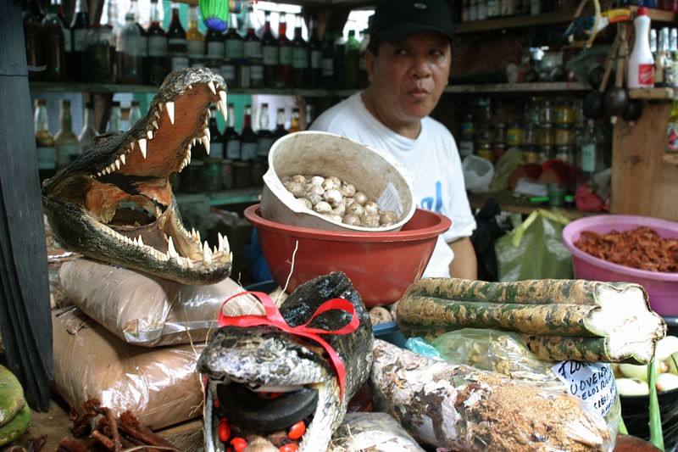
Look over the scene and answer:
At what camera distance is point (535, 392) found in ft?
3.30

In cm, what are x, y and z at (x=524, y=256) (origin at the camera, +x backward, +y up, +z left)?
(-369, -19, -113)

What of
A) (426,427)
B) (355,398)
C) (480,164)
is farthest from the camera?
(480,164)

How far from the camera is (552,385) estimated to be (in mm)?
1101

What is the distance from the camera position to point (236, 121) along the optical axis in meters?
5.42

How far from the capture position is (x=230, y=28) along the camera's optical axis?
438 cm

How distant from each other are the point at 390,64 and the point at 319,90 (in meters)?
1.98

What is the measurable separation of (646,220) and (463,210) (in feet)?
3.37

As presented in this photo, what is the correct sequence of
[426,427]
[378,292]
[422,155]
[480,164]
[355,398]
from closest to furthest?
[426,427], [355,398], [378,292], [422,155], [480,164]

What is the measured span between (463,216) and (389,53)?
829mm

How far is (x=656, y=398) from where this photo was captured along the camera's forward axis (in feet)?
4.59

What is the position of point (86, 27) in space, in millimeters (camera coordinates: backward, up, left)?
(-3660, 1197, 1522)

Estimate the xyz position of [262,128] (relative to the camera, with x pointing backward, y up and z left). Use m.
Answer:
(-4.77, 0.77, 0.60)

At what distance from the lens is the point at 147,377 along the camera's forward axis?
4.04 ft

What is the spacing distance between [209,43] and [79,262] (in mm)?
3035

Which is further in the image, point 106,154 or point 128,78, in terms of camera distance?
point 128,78

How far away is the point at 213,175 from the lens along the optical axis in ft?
13.5

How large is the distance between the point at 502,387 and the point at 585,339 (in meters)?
0.22

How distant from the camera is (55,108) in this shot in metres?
4.11

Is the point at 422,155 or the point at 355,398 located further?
the point at 422,155

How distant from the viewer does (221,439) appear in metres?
0.90

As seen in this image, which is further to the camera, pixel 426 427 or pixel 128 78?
pixel 128 78

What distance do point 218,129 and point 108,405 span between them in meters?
3.53
